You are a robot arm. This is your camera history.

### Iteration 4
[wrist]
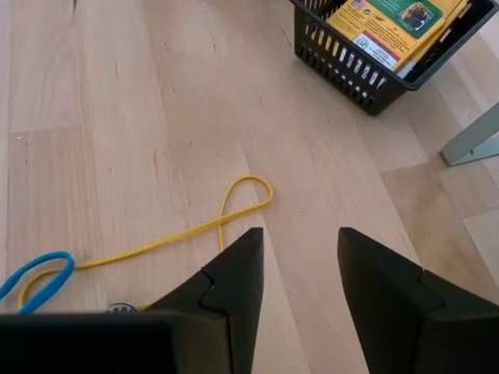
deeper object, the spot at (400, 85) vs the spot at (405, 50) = spot at (405, 50)

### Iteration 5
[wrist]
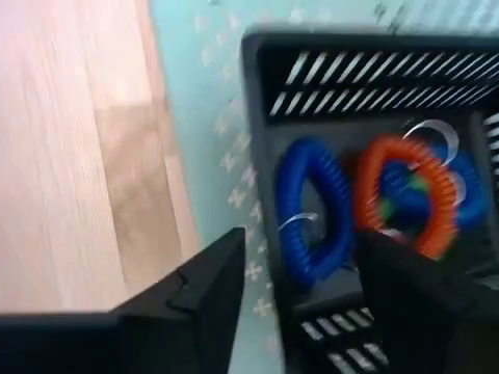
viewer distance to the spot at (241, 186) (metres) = 0.147
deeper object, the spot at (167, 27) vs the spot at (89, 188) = spot at (89, 188)
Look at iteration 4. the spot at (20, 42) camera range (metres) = 0.251
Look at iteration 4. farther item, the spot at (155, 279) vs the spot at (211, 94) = spot at (211, 94)
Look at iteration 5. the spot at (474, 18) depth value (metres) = 0.184
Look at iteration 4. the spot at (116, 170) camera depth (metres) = 0.217
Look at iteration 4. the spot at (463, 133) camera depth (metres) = 0.230
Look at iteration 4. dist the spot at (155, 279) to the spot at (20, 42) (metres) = 0.200
